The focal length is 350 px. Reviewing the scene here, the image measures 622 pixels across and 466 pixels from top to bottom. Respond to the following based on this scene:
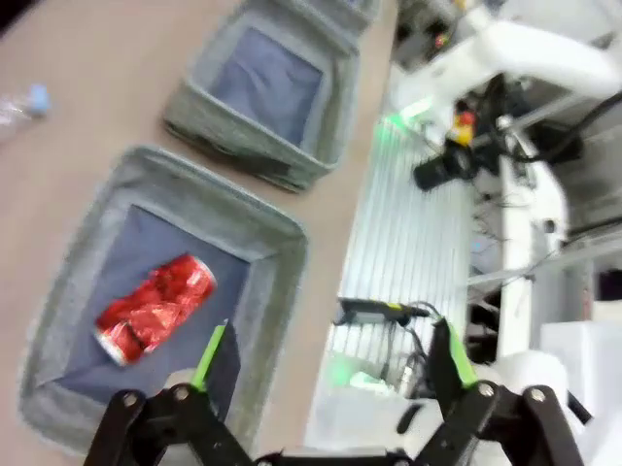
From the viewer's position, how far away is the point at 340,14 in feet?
1.813

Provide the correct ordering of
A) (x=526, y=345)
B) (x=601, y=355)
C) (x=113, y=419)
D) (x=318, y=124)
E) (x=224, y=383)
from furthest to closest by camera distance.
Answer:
(x=526, y=345) > (x=601, y=355) > (x=318, y=124) > (x=224, y=383) > (x=113, y=419)

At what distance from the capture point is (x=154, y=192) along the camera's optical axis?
35.2 cm

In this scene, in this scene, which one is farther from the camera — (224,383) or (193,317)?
(193,317)

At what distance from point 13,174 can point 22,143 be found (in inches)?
1.53

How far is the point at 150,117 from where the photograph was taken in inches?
15.09

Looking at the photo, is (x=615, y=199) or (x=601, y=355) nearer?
(x=601, y=355)

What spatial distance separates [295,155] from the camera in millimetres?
394

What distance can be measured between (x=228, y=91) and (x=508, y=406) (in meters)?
0.475

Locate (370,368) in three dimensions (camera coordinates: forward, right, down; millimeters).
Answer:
(641, 108, 249)

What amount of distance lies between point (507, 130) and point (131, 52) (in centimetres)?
113.2

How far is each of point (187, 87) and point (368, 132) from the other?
1.159 feet

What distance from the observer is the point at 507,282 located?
82.4 centimetres

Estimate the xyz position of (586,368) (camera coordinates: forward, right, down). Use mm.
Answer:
(595, 624, 297)

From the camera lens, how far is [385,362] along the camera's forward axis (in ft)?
2.176

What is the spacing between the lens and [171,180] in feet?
1.130

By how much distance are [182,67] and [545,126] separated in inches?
110.05

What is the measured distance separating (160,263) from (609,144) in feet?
10.960

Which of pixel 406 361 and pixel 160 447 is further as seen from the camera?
pixel 406 361

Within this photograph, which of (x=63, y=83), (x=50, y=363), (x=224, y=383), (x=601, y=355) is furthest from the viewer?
(x=601, y=355)

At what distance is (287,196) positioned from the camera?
470 mm

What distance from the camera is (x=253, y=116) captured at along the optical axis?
0.459 meters

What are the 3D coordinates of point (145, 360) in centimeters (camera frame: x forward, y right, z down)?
(31.7, -17.3, 12.5)
